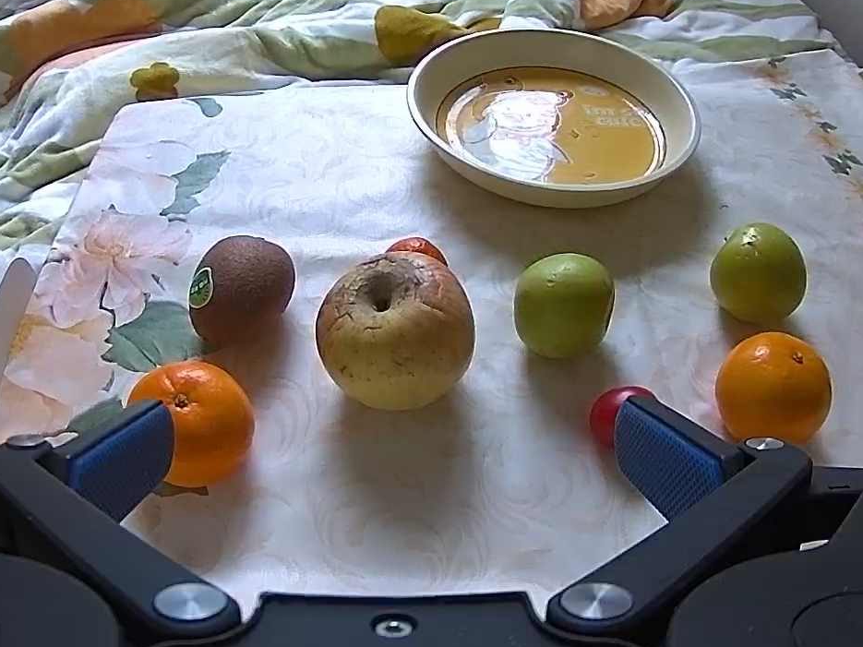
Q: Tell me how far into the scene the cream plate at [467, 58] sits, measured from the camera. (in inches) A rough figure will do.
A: 20 in
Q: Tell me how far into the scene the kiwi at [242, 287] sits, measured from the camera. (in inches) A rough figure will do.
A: 13 in
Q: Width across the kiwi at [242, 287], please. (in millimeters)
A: 57 mm
